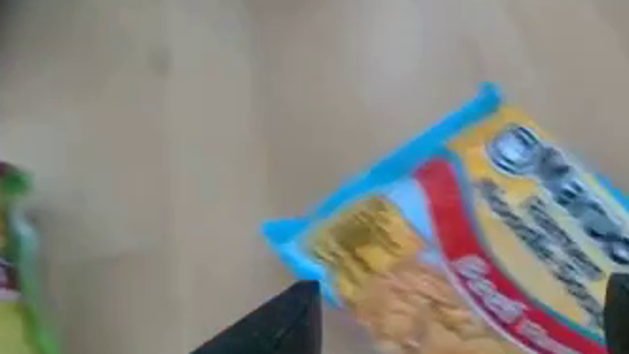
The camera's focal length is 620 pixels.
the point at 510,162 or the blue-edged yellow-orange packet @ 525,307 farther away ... the point at 510,162
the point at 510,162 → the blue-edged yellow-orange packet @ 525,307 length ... 5.9 cm
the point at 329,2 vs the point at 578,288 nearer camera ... the point at 578,288
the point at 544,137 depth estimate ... 23.0 cm
